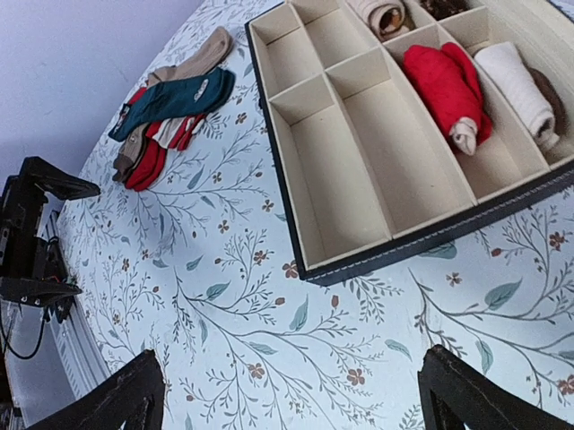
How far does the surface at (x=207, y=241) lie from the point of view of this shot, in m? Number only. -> 0.31
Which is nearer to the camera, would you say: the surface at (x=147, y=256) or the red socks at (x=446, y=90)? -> red socks at (x=446, y=90)
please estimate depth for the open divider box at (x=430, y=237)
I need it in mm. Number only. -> 180
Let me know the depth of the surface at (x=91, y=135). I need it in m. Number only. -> 0.61
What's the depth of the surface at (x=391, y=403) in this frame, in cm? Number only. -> 18
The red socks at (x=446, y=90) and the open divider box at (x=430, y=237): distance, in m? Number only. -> 0.11
